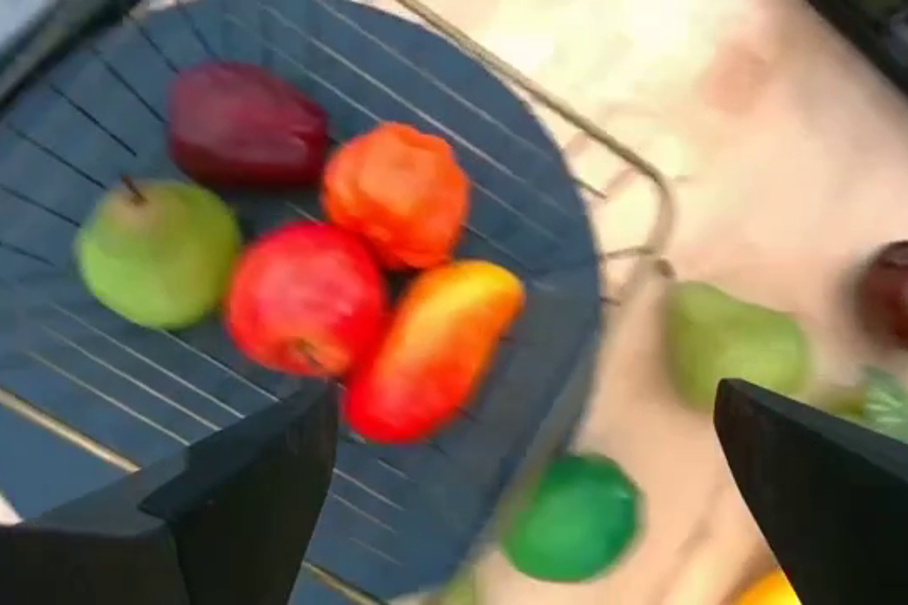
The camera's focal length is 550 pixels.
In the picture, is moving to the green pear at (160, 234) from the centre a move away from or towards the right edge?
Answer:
away from
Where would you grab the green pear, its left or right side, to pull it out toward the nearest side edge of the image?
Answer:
left
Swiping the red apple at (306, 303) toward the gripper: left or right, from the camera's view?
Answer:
right
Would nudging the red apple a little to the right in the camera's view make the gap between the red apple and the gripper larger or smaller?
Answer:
smaller
